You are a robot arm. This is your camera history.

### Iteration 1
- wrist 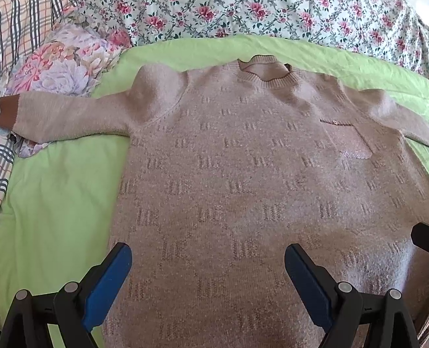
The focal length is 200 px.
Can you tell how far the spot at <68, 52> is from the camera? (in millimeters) 378 mm

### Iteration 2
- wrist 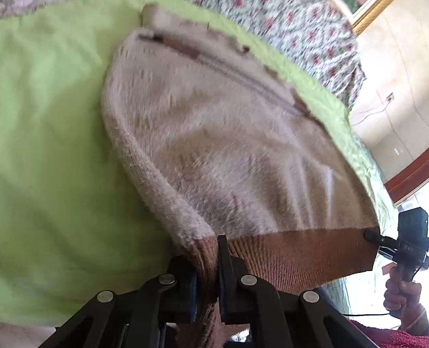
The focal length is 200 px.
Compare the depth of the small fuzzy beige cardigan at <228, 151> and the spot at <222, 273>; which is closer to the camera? The spot at <222, 273>
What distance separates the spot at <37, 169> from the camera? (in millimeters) 108 mm
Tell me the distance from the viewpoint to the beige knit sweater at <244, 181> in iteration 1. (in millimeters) 236 mm
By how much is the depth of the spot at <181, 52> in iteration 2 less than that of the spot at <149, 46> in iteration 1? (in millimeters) 209 mm
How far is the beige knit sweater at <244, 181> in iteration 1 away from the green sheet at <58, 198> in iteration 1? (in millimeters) 276 mm
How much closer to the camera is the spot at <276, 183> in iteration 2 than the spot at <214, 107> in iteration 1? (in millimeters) 132 mm
